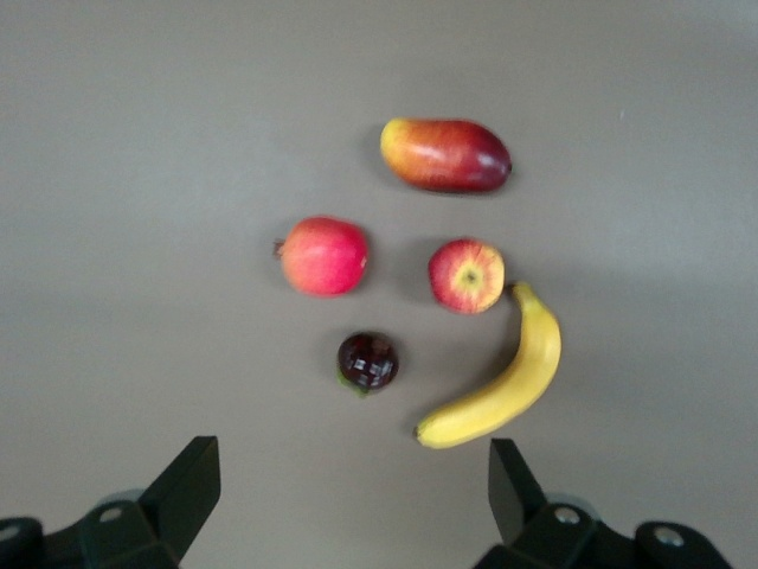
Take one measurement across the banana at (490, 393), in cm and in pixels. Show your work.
True span ≈ 16.5 cm
Edges: (456, 445), (547, 308)
Apparent span = √((547 - 456)² + (445 - 308)²) = 164 px
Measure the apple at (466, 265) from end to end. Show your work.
True span ≈ 6.8 cm
Edges: (466, 237), (466, 313)
Apparent span = 313 - 237 = 76 px
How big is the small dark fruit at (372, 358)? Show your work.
True span ≈ 5.8 cm
Edges: (339, 375), (393, 348)
Apparent span = √((393 - 339)² + (375 - 348)²) = 60 px
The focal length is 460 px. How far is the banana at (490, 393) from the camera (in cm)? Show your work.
Depth = focal length × true span / apparent span = 460 × 16.5 / 164 = 46.3 cm
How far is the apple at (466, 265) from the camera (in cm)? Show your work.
Depth = focal length × true span / apparent span = 460 × 6.8 / 76 = 41.2 cm
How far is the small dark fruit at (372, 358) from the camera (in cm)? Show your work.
Depth = focal length × true span / apparent span = 460 × 5.8 / 60 = 44.5 cm
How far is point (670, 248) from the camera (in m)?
0.46
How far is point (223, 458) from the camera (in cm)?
51.0
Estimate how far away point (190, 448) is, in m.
0.14
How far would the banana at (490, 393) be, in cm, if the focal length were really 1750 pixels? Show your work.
Depth = focal length × true span / apparent span = 1750 × 16.5 / 164 = 176.1 cm
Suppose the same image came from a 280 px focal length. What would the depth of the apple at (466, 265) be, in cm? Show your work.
Depth = focal length × true span / apparent span = 280 × 6.8 / 76 = 25.1 cm
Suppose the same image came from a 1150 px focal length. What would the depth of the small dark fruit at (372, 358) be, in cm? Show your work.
Depth = focal length × true span / apparent span = 1150 × 5.8 / 60 = 111.2 cm
